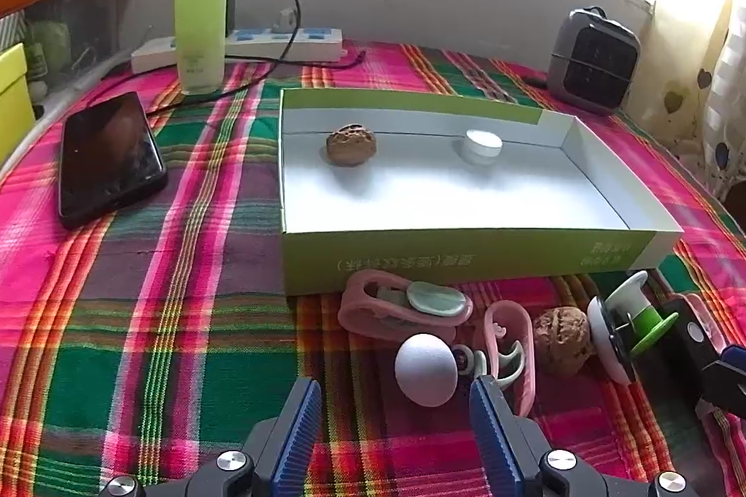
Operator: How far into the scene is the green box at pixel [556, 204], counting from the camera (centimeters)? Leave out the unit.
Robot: 24.5
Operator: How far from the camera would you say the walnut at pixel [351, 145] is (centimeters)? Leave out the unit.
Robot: 21.2
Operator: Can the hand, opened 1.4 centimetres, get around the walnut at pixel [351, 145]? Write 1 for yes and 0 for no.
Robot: 0
